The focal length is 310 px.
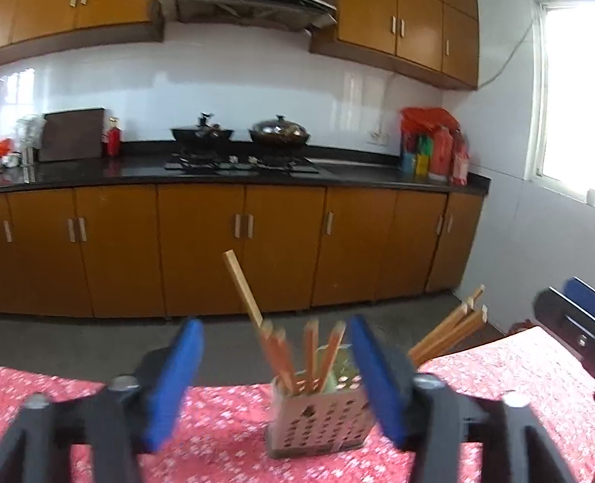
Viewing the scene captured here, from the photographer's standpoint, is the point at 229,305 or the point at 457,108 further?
the point at 457,108

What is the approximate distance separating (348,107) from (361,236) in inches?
34.62

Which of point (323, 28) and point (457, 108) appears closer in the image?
point (323, 28)

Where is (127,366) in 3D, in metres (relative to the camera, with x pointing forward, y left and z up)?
(1.113, 0.714, -0.532)

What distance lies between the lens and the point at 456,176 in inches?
69.38

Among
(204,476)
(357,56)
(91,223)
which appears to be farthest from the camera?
(357,56)

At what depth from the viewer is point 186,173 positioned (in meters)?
1.23

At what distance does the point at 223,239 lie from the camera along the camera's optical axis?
134.2cm

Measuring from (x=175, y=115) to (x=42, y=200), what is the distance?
0.87 m

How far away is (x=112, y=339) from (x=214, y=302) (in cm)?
54.0

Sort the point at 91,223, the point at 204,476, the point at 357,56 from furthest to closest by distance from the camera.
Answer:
the point at 357,56, the point at 91,223, the point at 204,476

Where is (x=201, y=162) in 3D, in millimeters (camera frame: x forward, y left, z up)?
(1372, 440, 368)

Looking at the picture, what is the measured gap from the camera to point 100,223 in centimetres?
112.9

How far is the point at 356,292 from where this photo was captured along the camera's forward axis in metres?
1.71

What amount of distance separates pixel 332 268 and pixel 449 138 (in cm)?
111.7

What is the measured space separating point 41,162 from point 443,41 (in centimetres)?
251.9

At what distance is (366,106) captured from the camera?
74.51 inches

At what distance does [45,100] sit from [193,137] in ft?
3.46

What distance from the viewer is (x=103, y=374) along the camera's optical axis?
3.369ft

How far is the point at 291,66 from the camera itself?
165.9cm

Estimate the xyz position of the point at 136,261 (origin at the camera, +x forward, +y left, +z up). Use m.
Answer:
(1.248, 0.704, -0.086)

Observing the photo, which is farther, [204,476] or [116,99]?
[116,99]

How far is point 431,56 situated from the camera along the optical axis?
152.1cm
